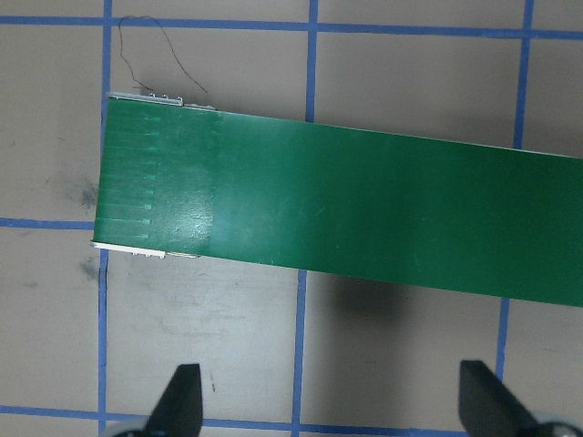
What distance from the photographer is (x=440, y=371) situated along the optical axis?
19.96 inches

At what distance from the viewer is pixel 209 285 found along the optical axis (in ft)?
1.670

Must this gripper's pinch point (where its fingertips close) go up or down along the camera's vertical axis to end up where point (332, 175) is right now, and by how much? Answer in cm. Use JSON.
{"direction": "up", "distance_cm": 10.2}

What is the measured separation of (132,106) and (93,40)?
141 millimetres

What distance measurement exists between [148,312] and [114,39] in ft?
1.077

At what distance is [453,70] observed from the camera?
0.487m

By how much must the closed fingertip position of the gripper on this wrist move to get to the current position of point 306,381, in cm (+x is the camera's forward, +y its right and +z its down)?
(35.1, 0.2, 14.0)

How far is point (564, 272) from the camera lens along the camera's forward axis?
0.427 m

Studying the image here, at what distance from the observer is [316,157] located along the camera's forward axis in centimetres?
42.7

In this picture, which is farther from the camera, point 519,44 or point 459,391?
point 519,44

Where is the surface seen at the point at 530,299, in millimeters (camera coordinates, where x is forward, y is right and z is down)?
(428, 239, 83)

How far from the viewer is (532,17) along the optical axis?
0.481 metres

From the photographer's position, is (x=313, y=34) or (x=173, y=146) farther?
(x=313, y=34)

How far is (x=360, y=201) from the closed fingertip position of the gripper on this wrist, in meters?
0.284

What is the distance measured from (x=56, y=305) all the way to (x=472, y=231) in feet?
1.605

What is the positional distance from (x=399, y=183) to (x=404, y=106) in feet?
0.381

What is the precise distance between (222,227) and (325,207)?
4.22 inches

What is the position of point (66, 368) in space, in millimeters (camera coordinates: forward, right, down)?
(520, -283, 186)

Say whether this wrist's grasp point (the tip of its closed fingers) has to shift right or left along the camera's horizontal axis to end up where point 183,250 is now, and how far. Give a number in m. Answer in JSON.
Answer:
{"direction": "left", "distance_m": 0.127}

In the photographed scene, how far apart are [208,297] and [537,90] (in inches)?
17.99

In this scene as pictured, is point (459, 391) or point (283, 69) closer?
point (459, 391)

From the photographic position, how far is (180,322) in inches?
20.18

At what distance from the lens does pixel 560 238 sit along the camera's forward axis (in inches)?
16.82

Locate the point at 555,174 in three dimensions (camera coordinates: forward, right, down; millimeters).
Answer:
(425, 263, -44)

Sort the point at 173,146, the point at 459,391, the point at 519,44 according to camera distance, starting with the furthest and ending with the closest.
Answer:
the point at 519,44 > the point at 173,146 > the point at 459,391

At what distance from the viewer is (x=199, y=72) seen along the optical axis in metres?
0.495

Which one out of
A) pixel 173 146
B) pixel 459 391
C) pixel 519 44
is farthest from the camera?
pixel 519 44
